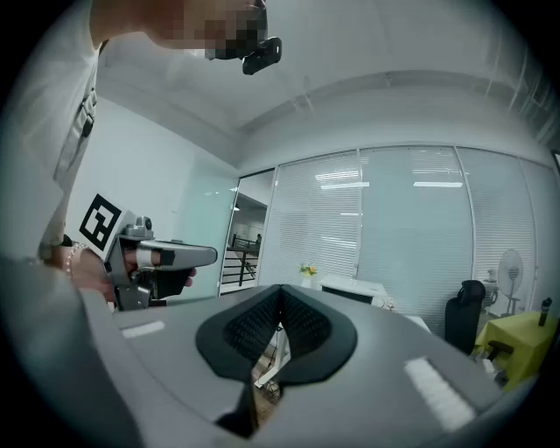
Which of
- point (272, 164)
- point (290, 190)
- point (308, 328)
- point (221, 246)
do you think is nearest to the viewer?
point (308, 328)

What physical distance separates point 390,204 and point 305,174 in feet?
3.220

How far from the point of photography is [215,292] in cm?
199.9

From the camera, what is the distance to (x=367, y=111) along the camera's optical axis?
1.201 m

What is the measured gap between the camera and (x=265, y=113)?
1.995m

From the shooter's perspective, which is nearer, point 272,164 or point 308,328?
point 308,328

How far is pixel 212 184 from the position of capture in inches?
79.29

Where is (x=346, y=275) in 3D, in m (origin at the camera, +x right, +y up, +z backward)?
(0.594, -0.494, -1.068)

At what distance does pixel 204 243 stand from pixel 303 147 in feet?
6.741

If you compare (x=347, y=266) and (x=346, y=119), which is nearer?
(x=347, y=266)

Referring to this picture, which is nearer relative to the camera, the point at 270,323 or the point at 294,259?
the point at 270,323

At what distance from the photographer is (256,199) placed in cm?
220.6

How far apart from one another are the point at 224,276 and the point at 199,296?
630mm

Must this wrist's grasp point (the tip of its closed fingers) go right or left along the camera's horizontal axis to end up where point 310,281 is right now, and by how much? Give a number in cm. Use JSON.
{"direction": "right", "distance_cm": 25.8}

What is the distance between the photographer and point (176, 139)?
1486 mm

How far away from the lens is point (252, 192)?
234.5 cm

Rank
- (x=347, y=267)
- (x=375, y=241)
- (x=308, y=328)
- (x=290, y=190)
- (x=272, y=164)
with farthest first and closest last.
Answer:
(x=272, y=164)
(x=290, y=190)
(x=347, y=267)
(x=375, y=241)
(x=308, y=328)

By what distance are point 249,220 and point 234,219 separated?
28.1 cm

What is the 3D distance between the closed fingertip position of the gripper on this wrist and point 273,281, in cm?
153.1

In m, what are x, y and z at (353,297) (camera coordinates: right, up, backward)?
(0.441, -0.470, -0.685)

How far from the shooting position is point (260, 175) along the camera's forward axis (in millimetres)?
2148

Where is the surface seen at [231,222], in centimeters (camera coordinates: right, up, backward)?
(-89.2, -4.1, -229.0)

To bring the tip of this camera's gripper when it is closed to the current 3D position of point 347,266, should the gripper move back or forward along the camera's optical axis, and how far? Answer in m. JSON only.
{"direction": "forward", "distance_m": 0.976}

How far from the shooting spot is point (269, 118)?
2115 mm

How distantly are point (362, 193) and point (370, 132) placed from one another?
2.573 ft

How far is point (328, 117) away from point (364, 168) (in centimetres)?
99.0

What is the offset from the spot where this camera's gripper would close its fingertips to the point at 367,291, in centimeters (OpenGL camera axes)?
(49.9, -35.6, -51.7)
